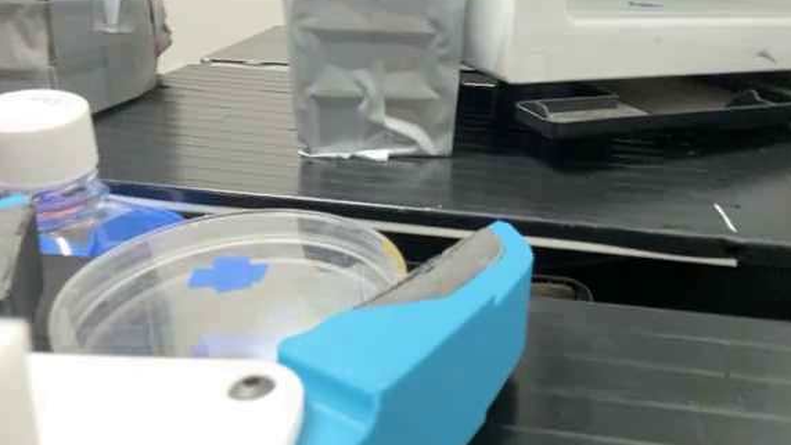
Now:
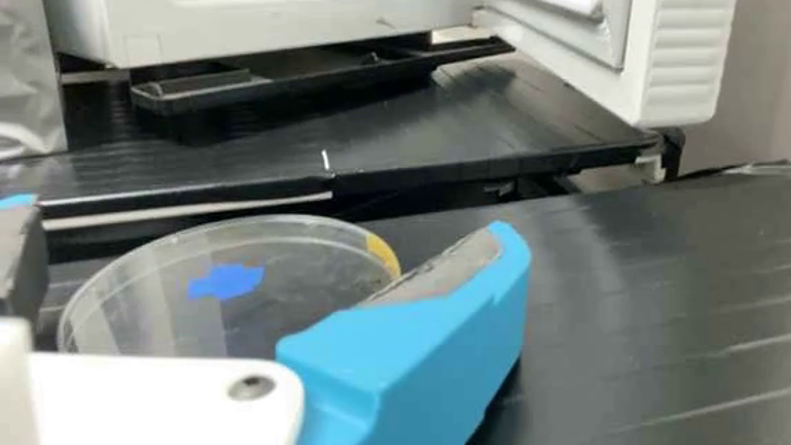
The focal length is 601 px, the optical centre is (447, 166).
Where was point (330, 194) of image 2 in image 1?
[734, 262]
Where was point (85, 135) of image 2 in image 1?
[459, 141]
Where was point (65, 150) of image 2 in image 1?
[449, 155]
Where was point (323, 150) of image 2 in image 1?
[715, 203]
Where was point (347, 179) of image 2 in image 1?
[759, 249]
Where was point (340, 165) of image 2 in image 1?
[745, 228]
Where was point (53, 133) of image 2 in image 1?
[442, 138]
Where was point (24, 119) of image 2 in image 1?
[422, 122]
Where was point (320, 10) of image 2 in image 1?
[702, 37]
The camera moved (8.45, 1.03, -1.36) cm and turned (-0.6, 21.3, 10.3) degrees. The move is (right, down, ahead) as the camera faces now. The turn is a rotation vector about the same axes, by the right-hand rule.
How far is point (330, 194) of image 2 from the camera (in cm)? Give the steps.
Same point in image 1: (734, 262)
Lens distortion: small
With the camera's turn undone = (734, 262) rotated by (0.6, -21.3, -10.3) degrees = (503, 218)
Disparity in x = 503 − 330 = 173 px
Pixels from centre = 503 − 447 = 56 px
Depth = (focal length × move right − pixels from centre × move ahead) ÷ disparity = (601 × 8.45 − 56 × (-1.36)) ÷ 173 = (5078.45 − (-76.16)) ÷ 173 = 5154.61 ÷ 173 = 29.8 cm
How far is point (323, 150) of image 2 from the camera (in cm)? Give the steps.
Same point in image 1: (715, 203)
Lens distortion: small
With the camera's turn undone = (715, 203) rotated by (0.6, -21.3, -10.3) degrees = (478, 169)
Disparity in x = 478 − 323 = 155 px
Pixels from centre = 478 − 447 = 31 px
Depth = (focal length × move right − pixels from centre × move ahead) ÷ disparity = (601 × 8.45 − 31 × (-1.36)) ÷ 155 = (5078.45 − (-42.16)) ÷ 155 = 5120.61 ÷ 155 = 33.0 cm
